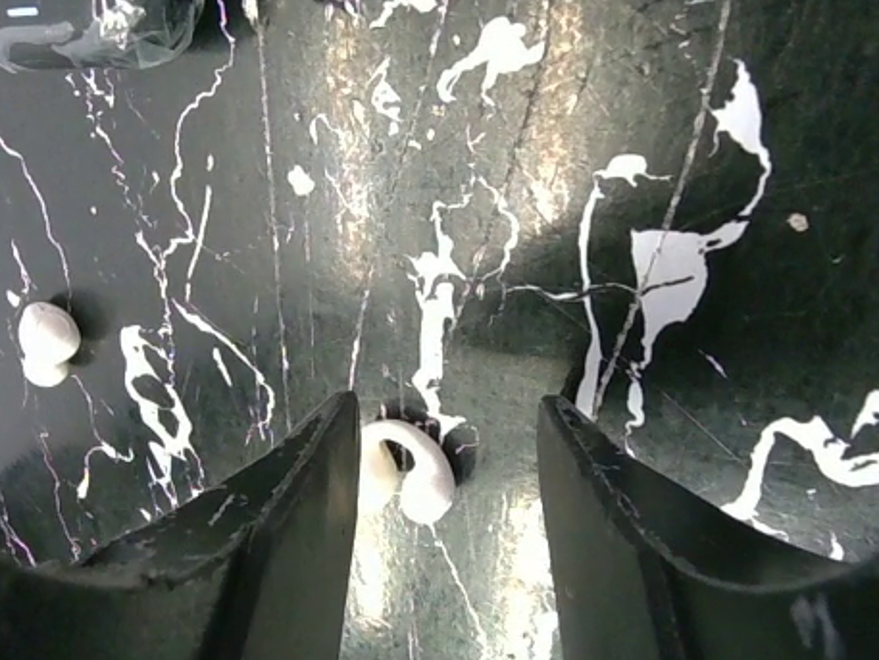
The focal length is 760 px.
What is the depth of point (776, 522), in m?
0.141
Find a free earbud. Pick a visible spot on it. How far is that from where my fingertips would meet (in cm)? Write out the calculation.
Where the fingertips would meet: pixel (442, 406), depth ~ 14.9 cm
Free earbud: pixel (47, 339), depth ~ 22.0 cm
Ahead = object depth - fingertip depth = 22.0 - 14.9 = 7.1 cm
Right of the fingertips ~ -11.7 cm
Down from the fingertips ~ -1.0 cm
Total distance = sqrt(ahead**2 + right**2 + down**2) = sqrt(7.1**2 + (-11.7)**2 + (-1.0)**2) = 13.7 cm
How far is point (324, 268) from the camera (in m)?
0.170
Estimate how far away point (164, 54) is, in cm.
15.1
